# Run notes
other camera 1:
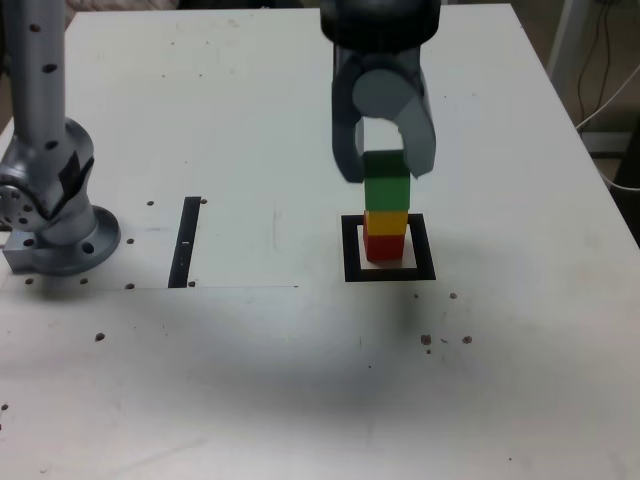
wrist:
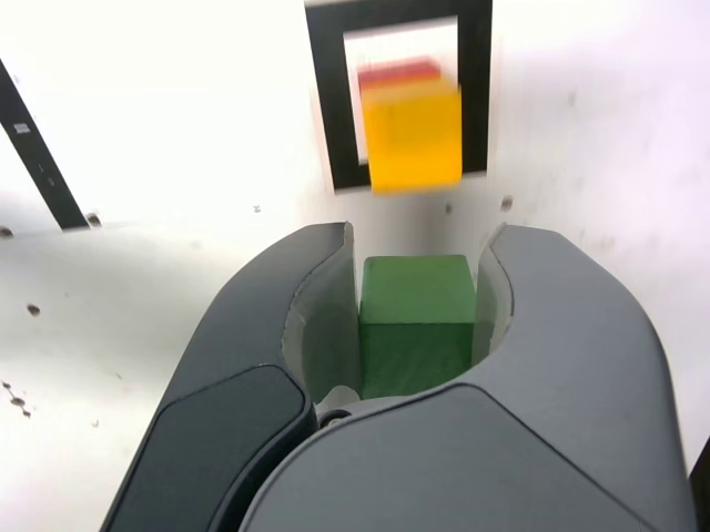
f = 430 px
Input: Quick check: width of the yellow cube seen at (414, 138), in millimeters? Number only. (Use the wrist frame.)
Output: 39
